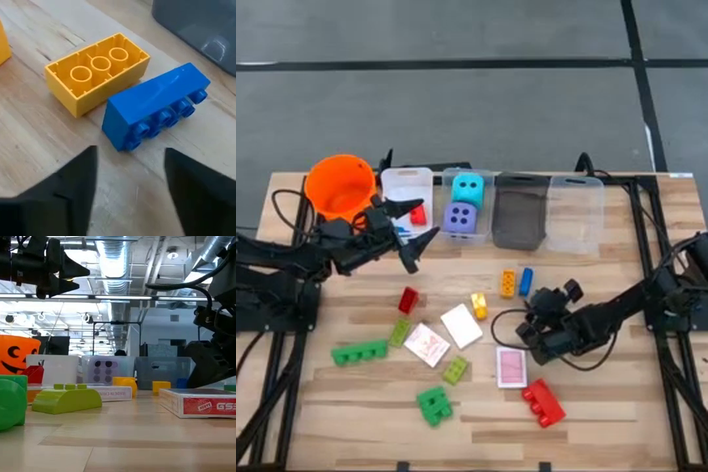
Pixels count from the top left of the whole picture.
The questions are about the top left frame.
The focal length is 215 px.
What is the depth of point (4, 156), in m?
0.12
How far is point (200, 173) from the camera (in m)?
0.08
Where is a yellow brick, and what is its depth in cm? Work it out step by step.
Pixel: (97, 71)
Edge pixels: (55, 96), (137, 46)
Size in pixels = √((137 - 55)² + (96 - 46)²) = 96 px
Real size ≈ 6.6 cm
Depth = focal length · real size / size in pixels = 215 · 6.6 / 96 = 14.8 cm
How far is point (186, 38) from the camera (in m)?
0.20
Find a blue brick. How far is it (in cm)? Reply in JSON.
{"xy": [154, 105], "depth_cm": 11.4}
